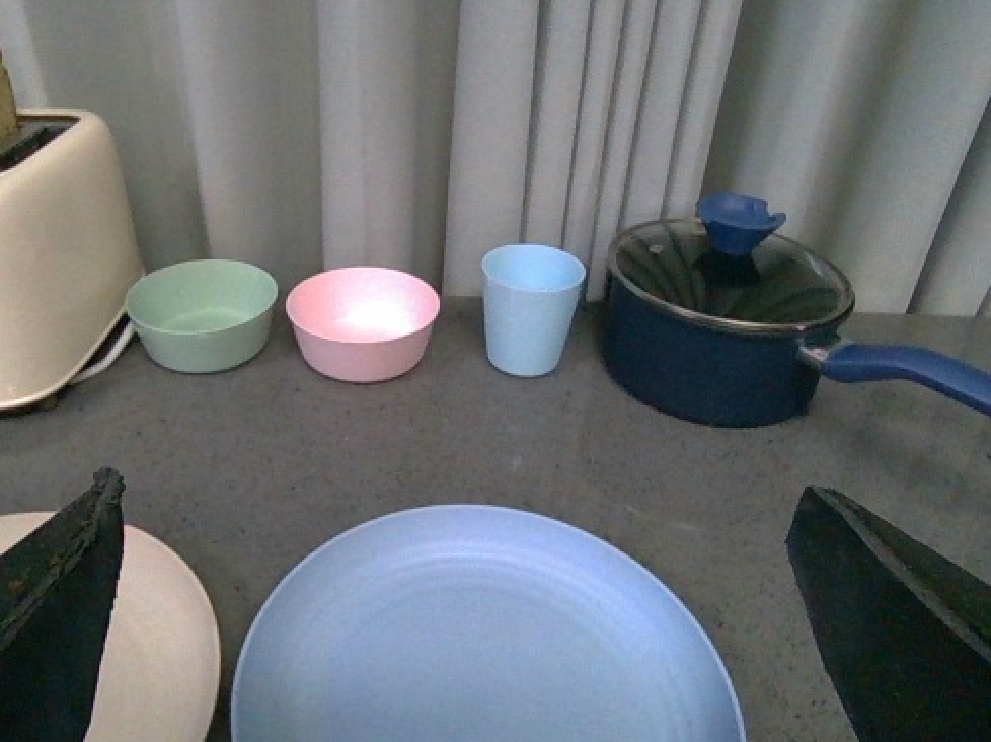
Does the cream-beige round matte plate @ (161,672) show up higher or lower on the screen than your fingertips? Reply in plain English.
In the image, the cream-beige round matte plate @ (161,672) appears lower than the fingertips.
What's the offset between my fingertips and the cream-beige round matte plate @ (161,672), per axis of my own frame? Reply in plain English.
11.4 cm to the left, 26.3 cm down and 17.2 cm forward in the gripper frame.
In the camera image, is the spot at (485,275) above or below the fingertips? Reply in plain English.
In the camera image, the spot at (485,275) is above the fingertips.
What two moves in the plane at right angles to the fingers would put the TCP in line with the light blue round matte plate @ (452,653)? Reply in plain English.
Slide 2.6 cm to the right and 27.2 cm down.
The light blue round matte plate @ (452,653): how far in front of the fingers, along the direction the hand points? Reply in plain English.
Around 19.0 cm forward.
